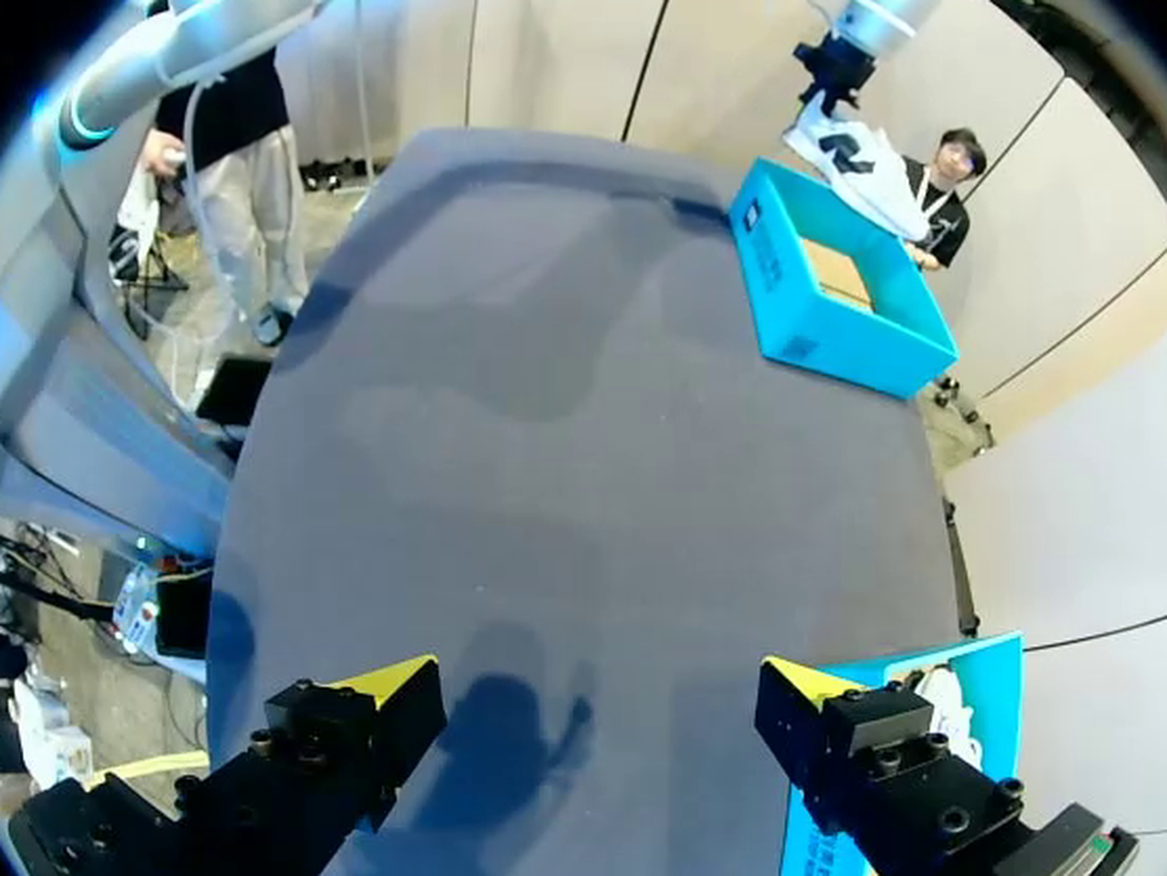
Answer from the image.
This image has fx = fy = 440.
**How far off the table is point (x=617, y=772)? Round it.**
0 centimetres

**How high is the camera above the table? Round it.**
42 centimetres

